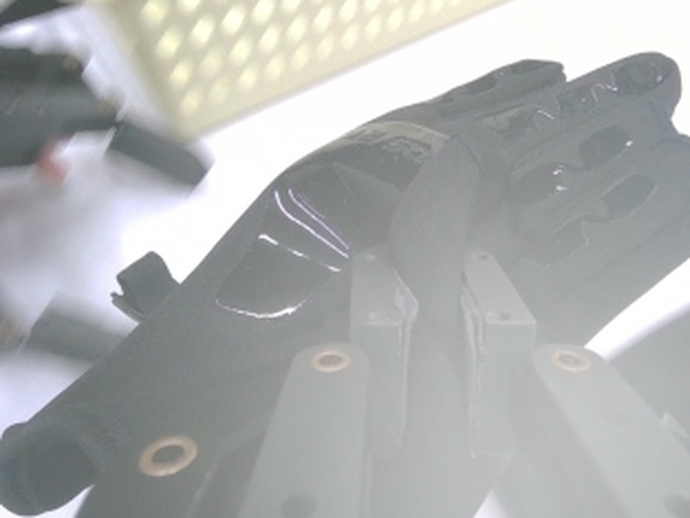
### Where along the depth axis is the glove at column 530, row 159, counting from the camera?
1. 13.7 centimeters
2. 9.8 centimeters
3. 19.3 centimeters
1. 13.7 centimeters

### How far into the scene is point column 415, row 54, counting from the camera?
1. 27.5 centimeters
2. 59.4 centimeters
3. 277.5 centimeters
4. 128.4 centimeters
1. 27.5 centimeters

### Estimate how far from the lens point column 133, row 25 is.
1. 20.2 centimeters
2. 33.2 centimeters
1. 20.2 centimeters

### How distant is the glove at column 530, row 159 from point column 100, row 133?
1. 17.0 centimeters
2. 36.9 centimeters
1. 17.0 centimeters

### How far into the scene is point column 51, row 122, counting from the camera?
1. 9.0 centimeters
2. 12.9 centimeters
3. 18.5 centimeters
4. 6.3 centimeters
3. 18.5 centimeters

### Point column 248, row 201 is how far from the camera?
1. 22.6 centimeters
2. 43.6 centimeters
1. 22.6 centimeters

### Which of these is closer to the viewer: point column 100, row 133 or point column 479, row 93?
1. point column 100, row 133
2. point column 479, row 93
2. point column 479, row 93

